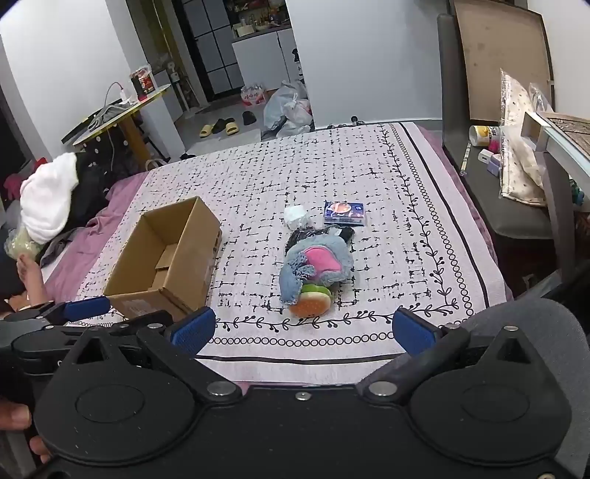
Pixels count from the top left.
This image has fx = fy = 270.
Comparing the surface at column 211, row 178 and the surface at column 317, row 129, the smaller distance from the camera belongs to the surface at column 211, row 178.
Out of the surface at column 344, row 115 and the surface at column 457, row 317, closest to the camera is the surface at column 457, row 317.
In the depth comparison of the surface at column 415, row 115 and the surface at column 265, row 275, the closer one is the surface at column 265, row 275.
